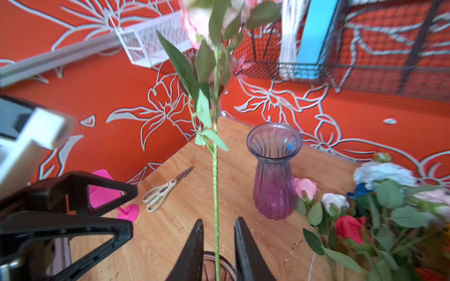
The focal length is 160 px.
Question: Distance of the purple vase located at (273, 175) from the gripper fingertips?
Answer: 25.0 cm

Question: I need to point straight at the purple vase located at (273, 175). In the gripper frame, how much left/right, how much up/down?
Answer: right: 11.2 cm, down: 12.2 cm

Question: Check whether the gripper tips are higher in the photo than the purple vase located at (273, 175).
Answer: no

